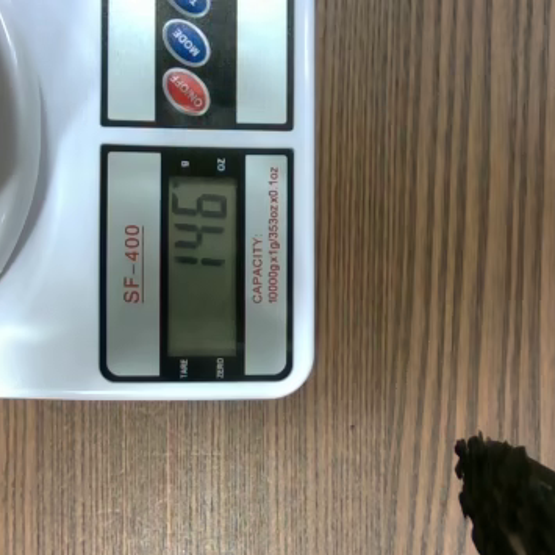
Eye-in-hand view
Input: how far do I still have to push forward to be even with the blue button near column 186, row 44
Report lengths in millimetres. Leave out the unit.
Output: 92
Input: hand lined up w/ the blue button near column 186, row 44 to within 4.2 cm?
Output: no
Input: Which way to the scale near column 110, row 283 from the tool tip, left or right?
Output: left
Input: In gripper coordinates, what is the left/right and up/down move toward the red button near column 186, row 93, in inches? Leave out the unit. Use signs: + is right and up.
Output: (-0.6, 2.2)
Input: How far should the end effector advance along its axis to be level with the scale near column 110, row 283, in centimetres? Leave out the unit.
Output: 6.0
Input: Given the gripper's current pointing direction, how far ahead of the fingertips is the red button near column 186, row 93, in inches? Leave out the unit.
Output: 3.4
